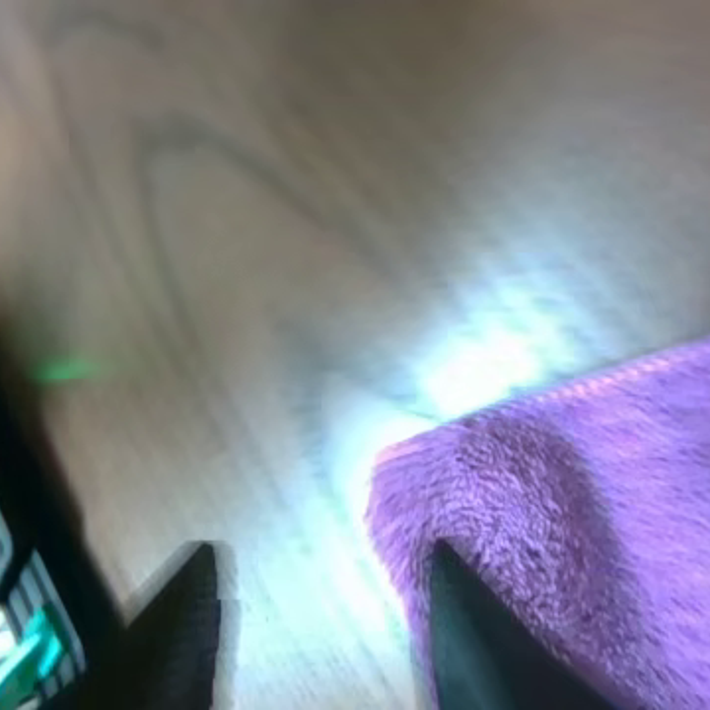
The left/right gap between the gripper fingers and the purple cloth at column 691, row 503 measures 7 centimeters to the right.
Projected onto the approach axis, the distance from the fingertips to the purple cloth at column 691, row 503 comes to 3 centimeters.
